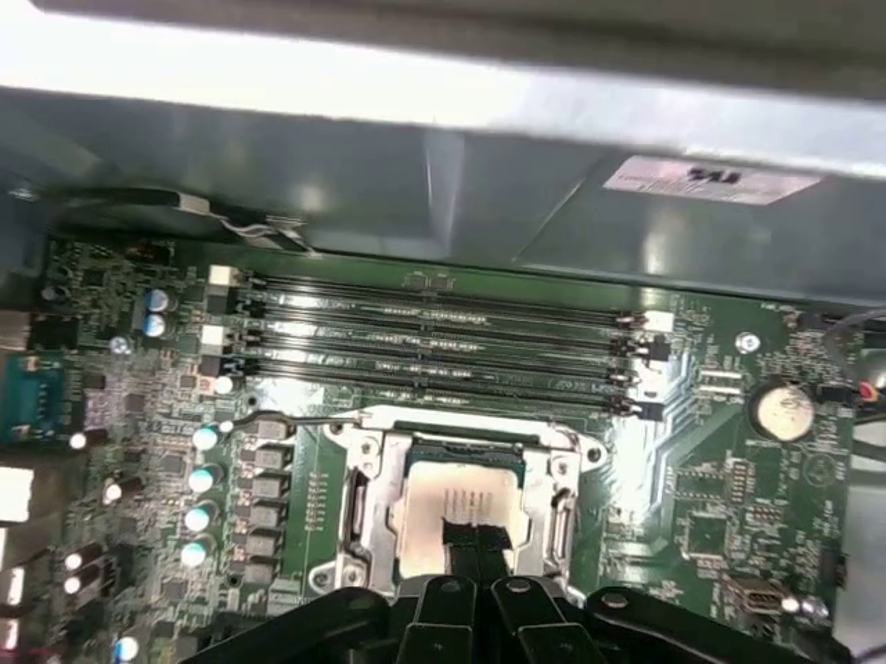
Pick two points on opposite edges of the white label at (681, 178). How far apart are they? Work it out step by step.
Physical span ~ 3.0 cm
Edges: (616, 171), (797, 191)
Span in the image = sqrt((797 - 616)**2 + (191 - 171)**2) = 182 px
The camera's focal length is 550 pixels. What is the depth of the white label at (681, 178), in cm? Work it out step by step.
Depth = focal length * physical span / span in the image = 550 * 3.0 / 182 = 9.1 cm
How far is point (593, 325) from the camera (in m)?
0.201
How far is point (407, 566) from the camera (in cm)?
19.5
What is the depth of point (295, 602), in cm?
20.3
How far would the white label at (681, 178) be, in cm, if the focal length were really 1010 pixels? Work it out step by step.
Depth = focal length * physical span / span in the image = 1010 * 3.0 / 182 = 16.6 cm
